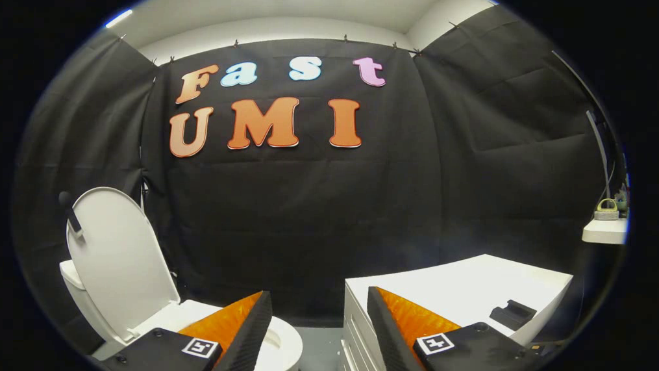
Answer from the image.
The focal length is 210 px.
Say the depth of the spot at (321,118). Give it in inches.

43.9 inches.

Say the depth of the spot at (350,186). Give it in inches.

43.3 inches.

Say the depth of the spot at (473,187). Give it in inches.

36.4 inches.

Say the depth of the spot at (436,127). Give it in inches.

45.2 inches.

Say the depth of the spot at (182,270). Give it in inches.

44.2 inches.

Say the depth of the spot at (402,201). Give it in inches.

43.7 inches.

